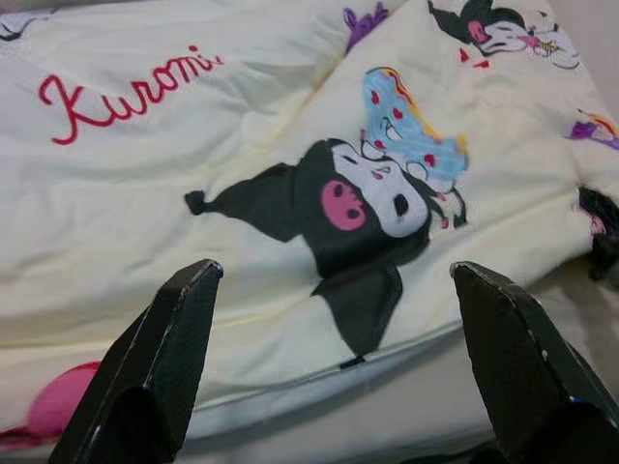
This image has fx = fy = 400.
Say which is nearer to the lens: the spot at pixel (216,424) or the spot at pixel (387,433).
The spot at pixel (216,424).
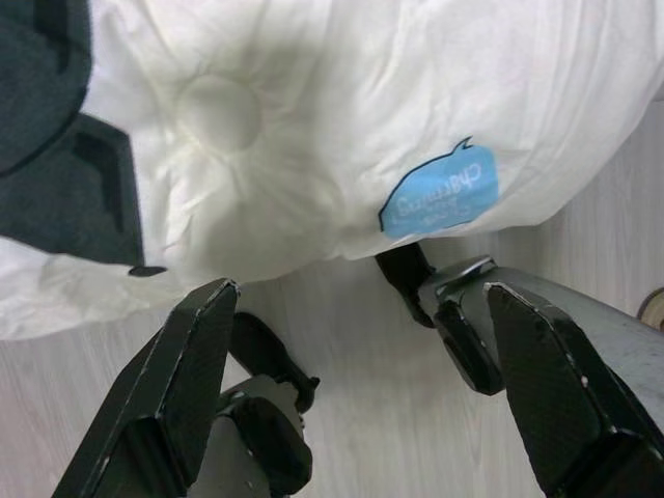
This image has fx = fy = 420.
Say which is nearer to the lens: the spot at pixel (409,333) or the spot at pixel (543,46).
The spot at pixel (543,46).
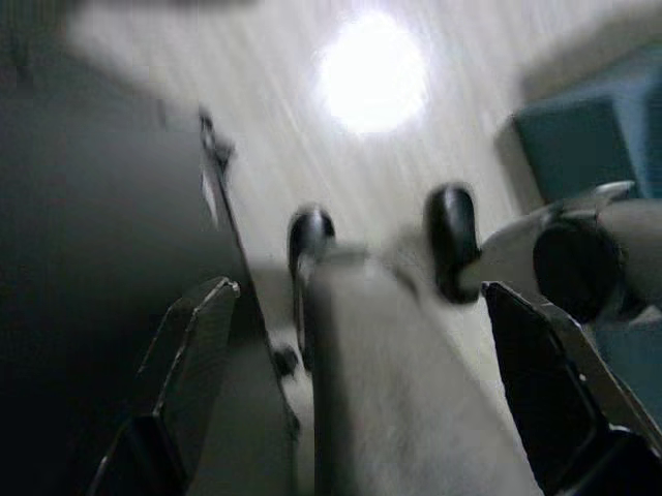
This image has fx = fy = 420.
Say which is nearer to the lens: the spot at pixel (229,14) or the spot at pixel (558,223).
The spot at pixel (558,223).
